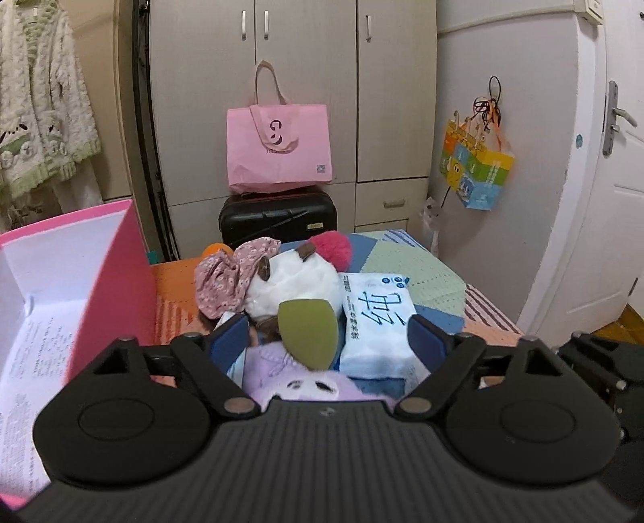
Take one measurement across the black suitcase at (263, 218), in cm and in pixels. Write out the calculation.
True size ≈ 34.8 cm
Edges: (218, 224), (336, 209)
Apparent size = √((336 - 218)² + (224 - 209)²) = 119 px
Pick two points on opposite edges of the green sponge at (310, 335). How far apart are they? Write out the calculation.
True size ≈ 3.9 cm
Edges: (279, 335), (338, 335)
Apparent size = 338 - 279 = 59 px
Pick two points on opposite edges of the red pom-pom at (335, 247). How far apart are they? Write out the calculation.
True size ≈ 4.6 cm
Edges: (320, 234), (351, 261)
Apparent size = √((351 - 320)² + (261 - 234)²) = 41 px
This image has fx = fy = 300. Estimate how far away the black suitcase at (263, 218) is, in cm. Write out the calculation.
Depth = focal length · true size / apparent size = 300 · 34.8 / 119 = 87.7 cm
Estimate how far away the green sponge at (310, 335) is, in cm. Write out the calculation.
Depth = focal length · true size / apparent size = 300 · 3.9 / 59 = 19.8 cm
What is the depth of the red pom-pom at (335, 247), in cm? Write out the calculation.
Depth = focal length · true size / apparent size = 300 · 4.6 / 41 = 33.7 cm
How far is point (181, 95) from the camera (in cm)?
77.1
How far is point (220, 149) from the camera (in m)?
0.893
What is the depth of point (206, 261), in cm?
25.4
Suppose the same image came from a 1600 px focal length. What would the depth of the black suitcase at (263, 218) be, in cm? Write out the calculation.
Depth = focal length · true size / apparent size = 1600 · 34.8 / 119 = 467.9 cm
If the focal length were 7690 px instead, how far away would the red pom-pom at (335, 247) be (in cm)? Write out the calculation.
Depth = focal length · true size / apparent size = 7690 · 4.6 / 41 = 862.8 cm
